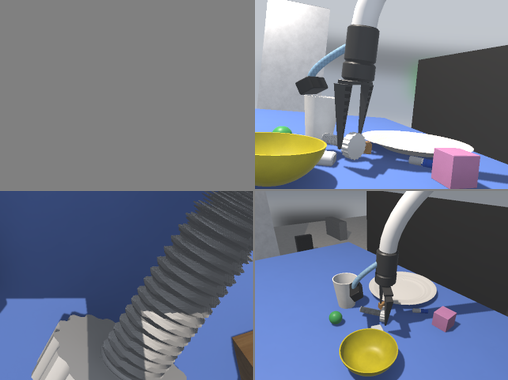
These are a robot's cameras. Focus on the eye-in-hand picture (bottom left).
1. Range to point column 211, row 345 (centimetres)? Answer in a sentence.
Measured from the camera, point column 211, row 345 is 14.3 centimetres away.
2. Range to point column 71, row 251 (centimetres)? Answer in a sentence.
Measured from the camera, point column 71, row 251 is 11.8 centimetres away.
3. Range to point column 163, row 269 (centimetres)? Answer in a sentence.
Measured from the camera, point column 163, row 269 is 9.7 centimetres away.
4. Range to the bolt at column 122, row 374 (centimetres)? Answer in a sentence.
Measured from the camera, the bolt at column 122, row 374 is 10.2 centimetres away.
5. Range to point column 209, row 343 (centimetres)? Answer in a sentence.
Measured from the camera, point column 209, row 343 is 14.3 centimetres away.
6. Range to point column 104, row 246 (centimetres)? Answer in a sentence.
Measured from the camera, point column 104, row 246 is 11.9 centimetres away.
